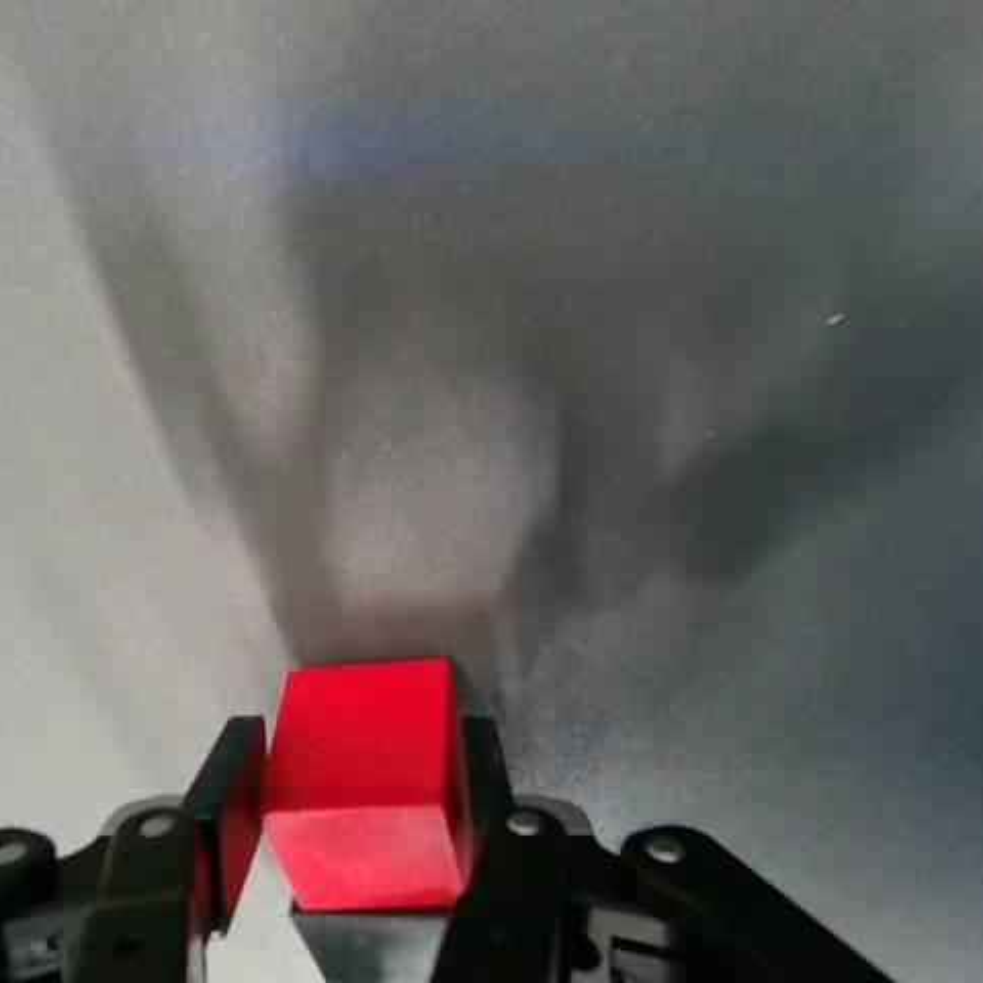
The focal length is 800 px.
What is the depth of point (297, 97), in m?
0.105
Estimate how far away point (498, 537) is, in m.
0.145
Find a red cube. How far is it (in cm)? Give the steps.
Pixel: (365, 824)
Edge pixels: (352, 665), (371, 908)
Apparent size = √((371 - 352)² + (908 - 665)²) = 244 px
Real size ≈ 4.5 cm
Depth = focal length · real size / apparent size = 800 · 4.5 / 244 = 14.8 cm
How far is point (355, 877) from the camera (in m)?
0.142
